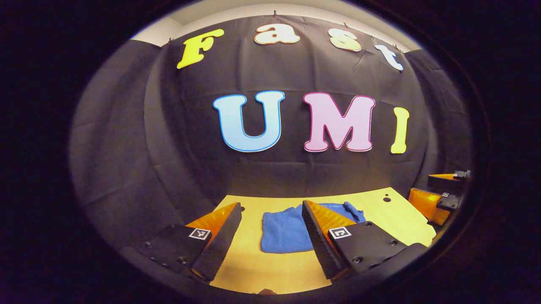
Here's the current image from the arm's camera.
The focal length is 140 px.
(1) How far is the blue soft-knit garment near 283,232 from where the picture was taken, in cm?
Solution: about 41.5 cm
(2) Now find how far the spot at 247,191 is from the blue soft-knit garment near 283,232. Answer in cm.
Solution: about 37.4 cm
(3) How far into the scene is the spot at 199,63, counting from the camera, in cm?
Solution: about 46.4 cm
(4) Answer this for the image: the spot at 210,207 closer to the camera than the spot at 299,246? (yes/no)
Solution: no
(5) Can you tell if the spot at 241,152 is more than 100 cm away from the camera? (yes/no)
Solution: no
